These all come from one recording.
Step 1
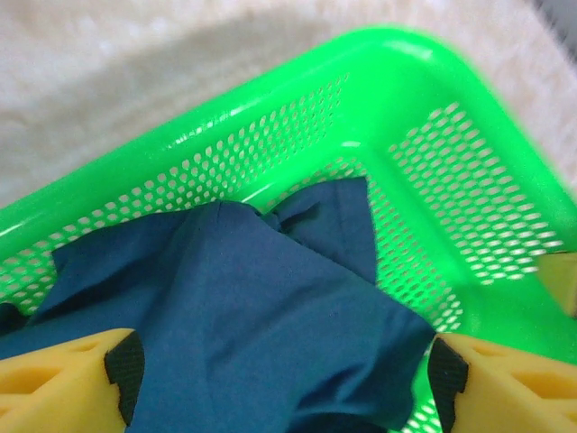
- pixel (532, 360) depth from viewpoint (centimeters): 7.4
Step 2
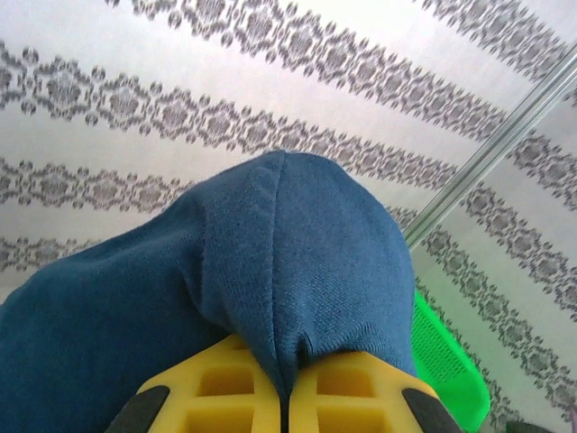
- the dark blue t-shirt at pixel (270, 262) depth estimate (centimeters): 7.0
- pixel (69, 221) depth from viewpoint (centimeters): 49.3
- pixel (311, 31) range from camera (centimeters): 42.8
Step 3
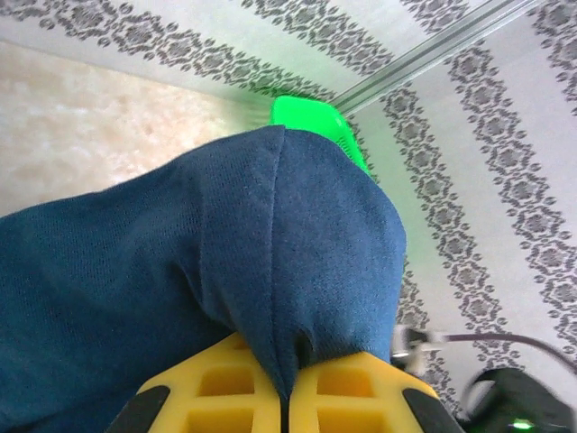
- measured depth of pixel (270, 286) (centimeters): 6.8
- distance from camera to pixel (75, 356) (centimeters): 10.2
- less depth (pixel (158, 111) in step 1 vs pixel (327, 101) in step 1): pixel (327, 101) in step 1
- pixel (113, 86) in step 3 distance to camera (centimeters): 45.5
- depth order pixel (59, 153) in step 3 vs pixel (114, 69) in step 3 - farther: pixel (114, 69) in step 3
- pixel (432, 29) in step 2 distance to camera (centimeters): 49.0
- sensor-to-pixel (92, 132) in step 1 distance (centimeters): 27.1
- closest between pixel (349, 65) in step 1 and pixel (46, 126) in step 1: pixel (349, 65) in step 1
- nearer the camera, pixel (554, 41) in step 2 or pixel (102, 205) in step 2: pixel (102, 205) in step 2
